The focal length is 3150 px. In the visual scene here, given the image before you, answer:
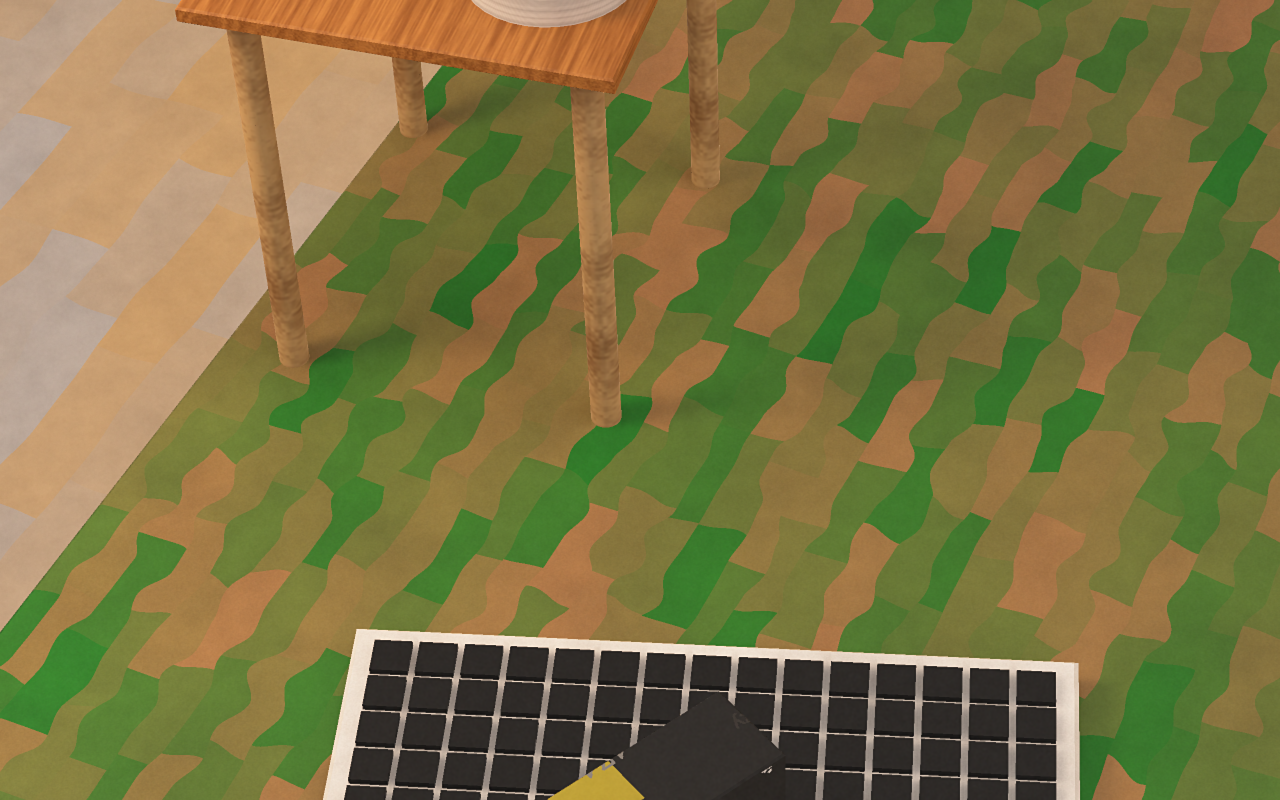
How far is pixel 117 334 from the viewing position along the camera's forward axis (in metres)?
2.61

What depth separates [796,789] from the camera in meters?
1.25

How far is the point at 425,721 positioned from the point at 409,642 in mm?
43

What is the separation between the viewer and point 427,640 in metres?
1.32

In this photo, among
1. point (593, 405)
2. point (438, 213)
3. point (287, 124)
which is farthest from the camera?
point (287, 124)

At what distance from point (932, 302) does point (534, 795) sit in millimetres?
343

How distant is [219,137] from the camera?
2781mm

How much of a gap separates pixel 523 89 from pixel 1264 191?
1.214 ft

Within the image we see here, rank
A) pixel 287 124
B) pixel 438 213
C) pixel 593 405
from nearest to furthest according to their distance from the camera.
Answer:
pixel 593 405 < pixel 438 213 < pixel 287 124

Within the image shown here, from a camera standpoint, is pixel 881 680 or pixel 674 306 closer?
pixel 881 680

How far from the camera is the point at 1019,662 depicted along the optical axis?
1298mm

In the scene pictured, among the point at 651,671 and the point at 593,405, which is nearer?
the point at 651,671

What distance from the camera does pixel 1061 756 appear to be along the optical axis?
1.26 m

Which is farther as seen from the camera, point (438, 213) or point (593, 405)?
point (438, 213)

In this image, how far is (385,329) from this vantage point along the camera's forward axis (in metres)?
1.47

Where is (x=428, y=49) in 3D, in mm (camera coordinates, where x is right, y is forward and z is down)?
(-85, 1269, -141)

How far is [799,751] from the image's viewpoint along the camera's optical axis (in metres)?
1.26

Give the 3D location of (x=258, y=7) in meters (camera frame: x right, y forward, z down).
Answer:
(-0.156, 1.291, -0.161)

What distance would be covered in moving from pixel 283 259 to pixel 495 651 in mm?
217

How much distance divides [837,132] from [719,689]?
1.212ft

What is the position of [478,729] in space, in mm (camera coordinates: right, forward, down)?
(-65, 1278, 134)

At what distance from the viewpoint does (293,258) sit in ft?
4.63

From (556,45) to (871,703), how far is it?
0.971 ft
